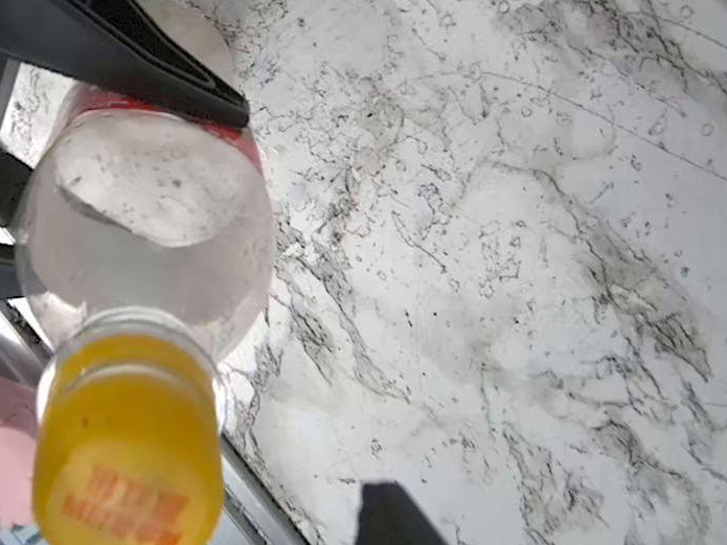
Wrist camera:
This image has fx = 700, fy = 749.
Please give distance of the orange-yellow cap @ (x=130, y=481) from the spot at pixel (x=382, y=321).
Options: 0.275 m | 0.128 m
0.275 m
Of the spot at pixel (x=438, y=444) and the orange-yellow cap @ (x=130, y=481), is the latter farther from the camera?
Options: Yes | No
No
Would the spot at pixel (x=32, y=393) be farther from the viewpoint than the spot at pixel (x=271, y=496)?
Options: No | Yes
No
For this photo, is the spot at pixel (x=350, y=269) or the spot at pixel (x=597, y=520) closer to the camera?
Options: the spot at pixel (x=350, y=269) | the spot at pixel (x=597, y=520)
the spot at pixel (x=350, y=269)
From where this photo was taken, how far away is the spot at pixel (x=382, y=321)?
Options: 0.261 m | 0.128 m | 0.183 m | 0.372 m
0.372 m
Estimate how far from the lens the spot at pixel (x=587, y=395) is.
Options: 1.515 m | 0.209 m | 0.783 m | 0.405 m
0.405 m
